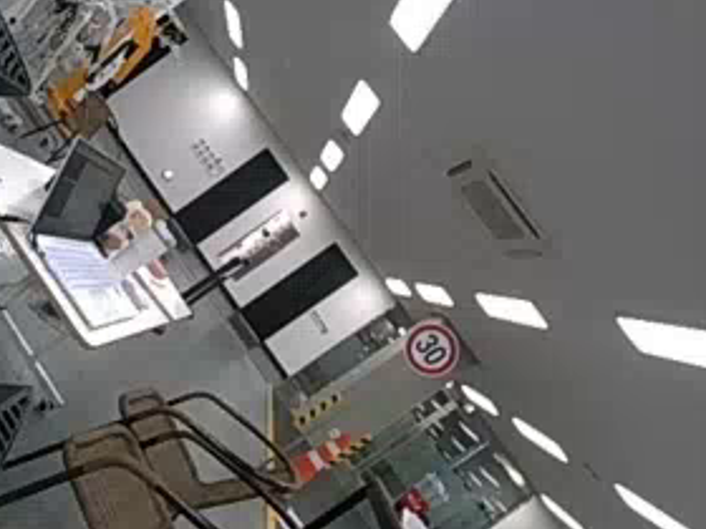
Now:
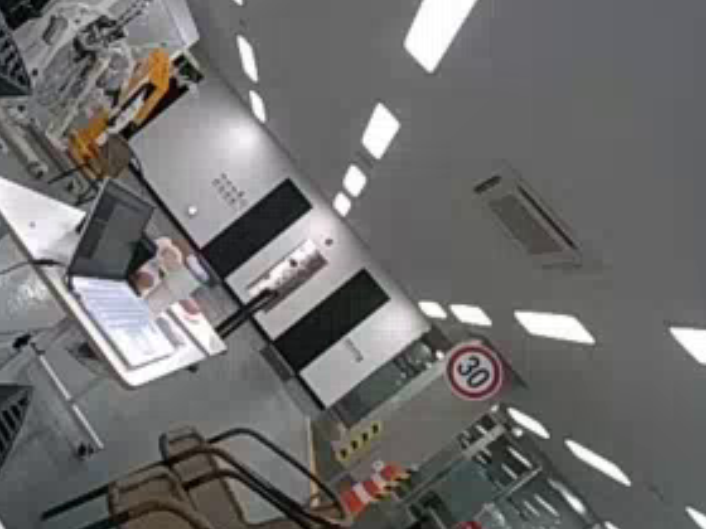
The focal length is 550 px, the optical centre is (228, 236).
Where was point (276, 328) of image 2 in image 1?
[244, 297]
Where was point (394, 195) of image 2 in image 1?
[371, 173]
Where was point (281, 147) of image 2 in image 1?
[261, 116]
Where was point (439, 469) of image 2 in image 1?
[392, 440]
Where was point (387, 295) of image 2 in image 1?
[355, 271]
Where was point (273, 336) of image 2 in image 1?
[241, 304]
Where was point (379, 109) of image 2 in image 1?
[361, 86]
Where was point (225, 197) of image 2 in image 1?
[202, 163]
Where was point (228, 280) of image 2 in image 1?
[200, 247]
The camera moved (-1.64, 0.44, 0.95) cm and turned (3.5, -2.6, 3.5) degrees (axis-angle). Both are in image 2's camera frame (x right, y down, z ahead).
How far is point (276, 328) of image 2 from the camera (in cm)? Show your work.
Match in image 1: (244, 297)
Lens distortion: small
Corrected for the turn = (244, 297) rotated by (-3.5, 2.6, -3.5) degrees = (274, 330)
Disparity in x = 274 − 276 = -2 px, too small to triangulate
Estimated depth ≈ 925.1 cm
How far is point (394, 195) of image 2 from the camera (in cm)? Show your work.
Match in image 1: (371, 173)
Lens distortion: small
Corrected for the turn = (371, 173) rotated by (-3.5, 2.6, -3.5) degrees = (394, 197)
Disparity in y = 197 − 195 = 2 px, too small to triangulate
Estimated depth ≈ 644.0 cm
